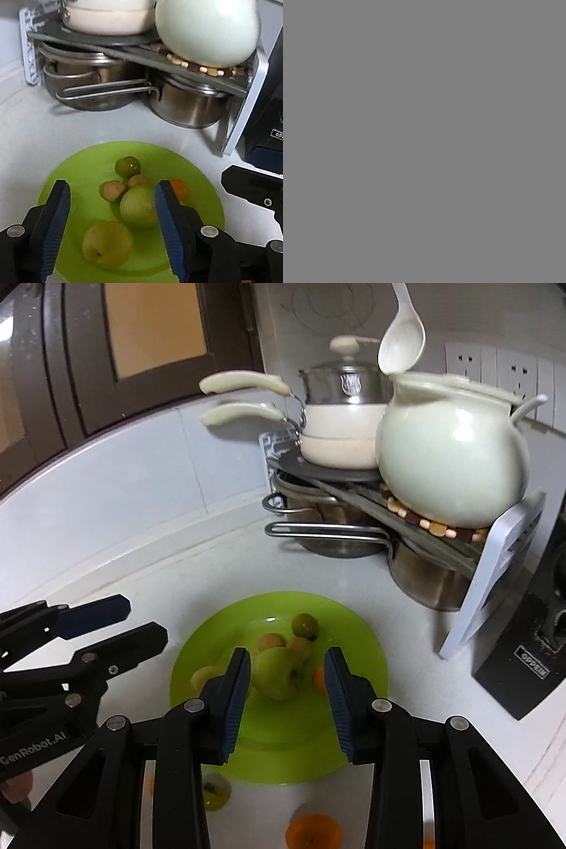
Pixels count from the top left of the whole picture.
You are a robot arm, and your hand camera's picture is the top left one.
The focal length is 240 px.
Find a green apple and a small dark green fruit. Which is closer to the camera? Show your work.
Green apple: at (139, 206), depth ≈ 23.3 cm
Small dark green fruit: at (128, 167), depth ≈ 29.7 cm
Comparison: 23.3 < 29.7
Closer to the camera: green apple
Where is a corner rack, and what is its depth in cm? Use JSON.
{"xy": [135, 56], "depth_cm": 32.2}
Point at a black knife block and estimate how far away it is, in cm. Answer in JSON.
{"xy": [267, 104], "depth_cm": 29.4}
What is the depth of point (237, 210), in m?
0.278
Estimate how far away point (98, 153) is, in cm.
32.3
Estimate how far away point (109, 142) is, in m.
0.335
